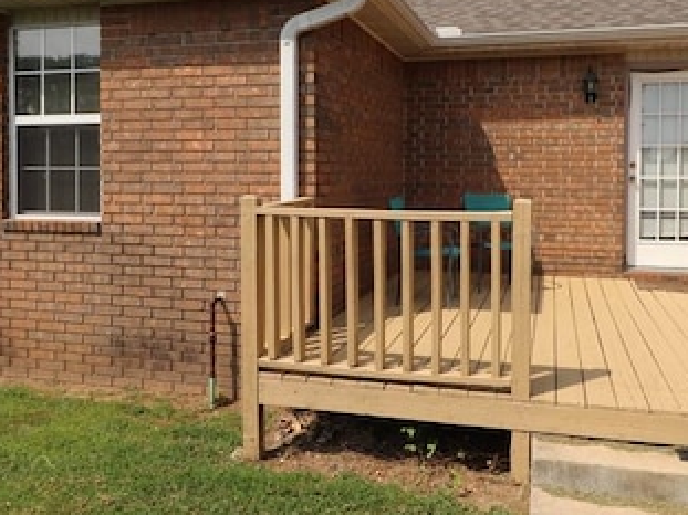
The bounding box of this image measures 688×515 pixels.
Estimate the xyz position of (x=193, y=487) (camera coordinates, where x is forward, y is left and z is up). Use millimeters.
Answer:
(3300, 752, -1152)

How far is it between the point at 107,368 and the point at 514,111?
4633 millimetres

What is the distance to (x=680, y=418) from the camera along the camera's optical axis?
9.70 feet

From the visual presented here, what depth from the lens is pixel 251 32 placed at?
13.5 ft

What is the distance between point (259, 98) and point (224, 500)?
250cm

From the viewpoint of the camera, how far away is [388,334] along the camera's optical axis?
426 cm

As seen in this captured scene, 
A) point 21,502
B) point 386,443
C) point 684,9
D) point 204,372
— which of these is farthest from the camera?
point 684,9

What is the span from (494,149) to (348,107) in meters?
2.30

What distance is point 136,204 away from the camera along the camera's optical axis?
15.0ft

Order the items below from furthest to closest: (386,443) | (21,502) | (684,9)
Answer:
(684,9), (386,443), (21,502)

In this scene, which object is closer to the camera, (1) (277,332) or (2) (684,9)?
(1) (277,332)

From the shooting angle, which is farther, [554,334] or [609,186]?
[609,186]

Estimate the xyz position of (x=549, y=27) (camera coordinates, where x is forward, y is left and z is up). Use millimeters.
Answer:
(5766, -2092, 2336)

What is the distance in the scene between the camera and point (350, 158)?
4985 millimetres

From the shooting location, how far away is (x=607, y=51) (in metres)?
5.89

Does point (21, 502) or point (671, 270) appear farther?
point (671, 270)

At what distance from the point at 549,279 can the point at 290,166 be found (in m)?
3.51

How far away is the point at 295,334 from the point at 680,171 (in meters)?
4.82

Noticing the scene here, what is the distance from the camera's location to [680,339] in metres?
4.13

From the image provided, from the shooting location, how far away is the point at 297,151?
4140mm

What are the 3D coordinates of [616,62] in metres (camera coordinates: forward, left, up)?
(5.98, -2.87, 2.05)

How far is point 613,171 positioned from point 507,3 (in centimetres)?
235

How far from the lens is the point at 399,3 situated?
4.57 meters
